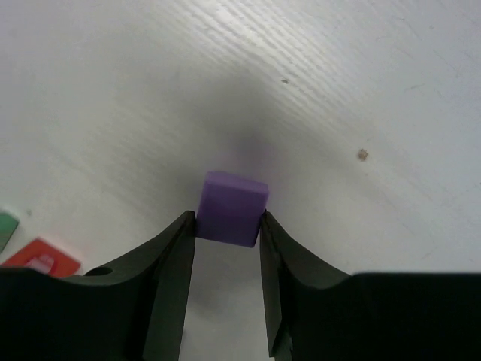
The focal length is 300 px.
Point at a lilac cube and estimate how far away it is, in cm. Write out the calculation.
Position in the image: (233, 201)
Edges: (224, 241), (239, 177)
Span in pixels = sqrt((239 - 224)^2 + (241 - 177)^2) = 66 px
True span ≈ 3.1 cm
Distance = focal length * true span / span in pixels = 300 * 3.1 / 66 = 14.1 cm
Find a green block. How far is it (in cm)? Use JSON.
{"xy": [9, 223], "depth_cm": 16.3}
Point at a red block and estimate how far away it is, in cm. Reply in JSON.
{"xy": [39, 256], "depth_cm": 16.3}
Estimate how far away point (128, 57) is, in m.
0.14
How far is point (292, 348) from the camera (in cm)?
6.9
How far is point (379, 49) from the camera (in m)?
0.14
